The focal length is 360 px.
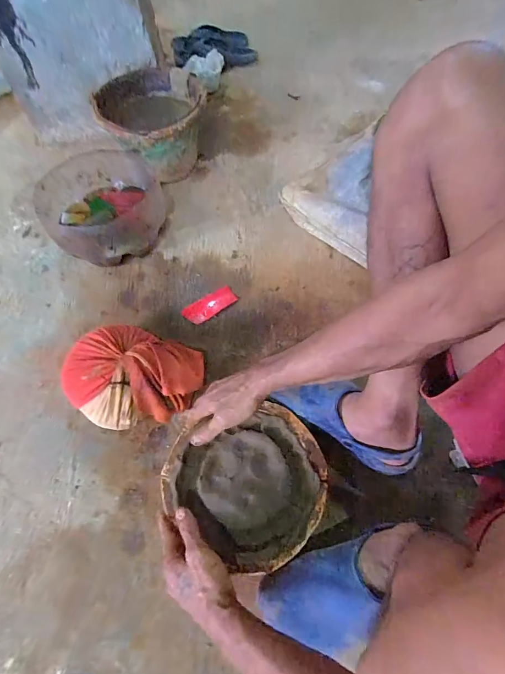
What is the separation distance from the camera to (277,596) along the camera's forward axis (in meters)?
0.437

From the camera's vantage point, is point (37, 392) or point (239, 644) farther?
point (37, 392)

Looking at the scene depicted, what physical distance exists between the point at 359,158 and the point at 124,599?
3.245 feet

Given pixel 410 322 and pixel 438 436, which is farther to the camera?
pixel 438 436

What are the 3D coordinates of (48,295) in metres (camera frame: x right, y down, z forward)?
(-0.416, -0.085, 0.735)

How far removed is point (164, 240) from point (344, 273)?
398mm

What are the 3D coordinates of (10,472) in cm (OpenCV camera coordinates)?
(-38.4, 21.5, 57.0)

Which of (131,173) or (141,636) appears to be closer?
(141,636)

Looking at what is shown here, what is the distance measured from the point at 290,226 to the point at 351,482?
1.794 ft

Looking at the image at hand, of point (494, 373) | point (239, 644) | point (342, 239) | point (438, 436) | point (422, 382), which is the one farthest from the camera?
point (342, 239)

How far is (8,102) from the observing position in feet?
3.517

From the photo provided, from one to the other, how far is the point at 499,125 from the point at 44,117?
1.045 m

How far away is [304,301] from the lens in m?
0.705

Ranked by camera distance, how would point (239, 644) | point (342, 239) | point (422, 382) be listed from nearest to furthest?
point (239, 644), point (422, 382), point (342, 239)

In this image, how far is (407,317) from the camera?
0.344m

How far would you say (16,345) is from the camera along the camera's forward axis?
68.2cm

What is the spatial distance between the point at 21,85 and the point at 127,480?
0.944 metres

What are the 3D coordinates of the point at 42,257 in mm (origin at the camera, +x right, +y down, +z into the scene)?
(-454, -172, 782)

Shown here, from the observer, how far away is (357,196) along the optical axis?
833 millimetres

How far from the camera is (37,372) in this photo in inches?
25.79

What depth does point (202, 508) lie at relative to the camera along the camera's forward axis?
0.496m

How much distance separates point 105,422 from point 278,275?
1.411 ft

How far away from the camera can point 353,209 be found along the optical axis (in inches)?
31.86
